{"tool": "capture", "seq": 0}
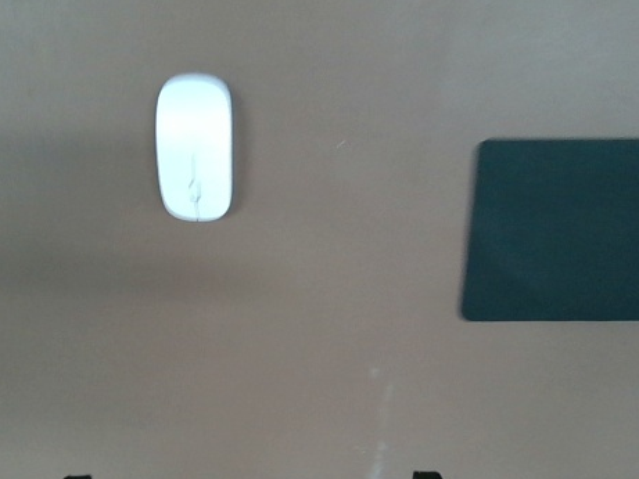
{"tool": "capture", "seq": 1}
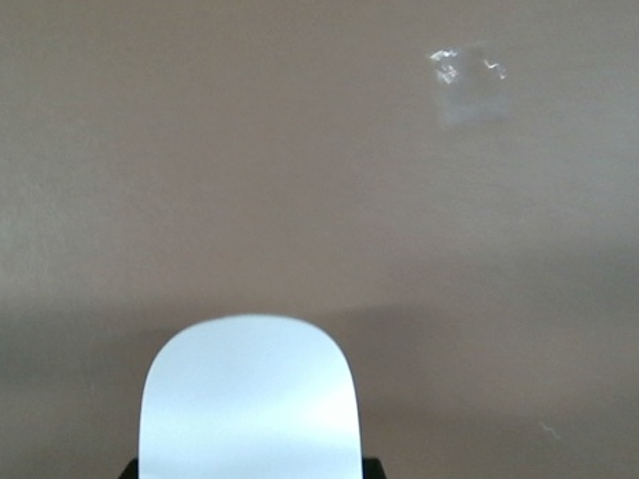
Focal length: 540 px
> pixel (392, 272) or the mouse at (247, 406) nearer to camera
The mouse at (247, 406).
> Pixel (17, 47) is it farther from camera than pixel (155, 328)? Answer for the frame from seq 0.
No.
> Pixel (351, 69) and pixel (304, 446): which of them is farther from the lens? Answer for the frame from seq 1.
Pixel (351, 69).
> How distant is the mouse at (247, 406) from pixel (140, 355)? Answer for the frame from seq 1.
About 7.6 cm.
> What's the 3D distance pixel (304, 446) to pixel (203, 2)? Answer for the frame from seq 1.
About 16.0 cm.
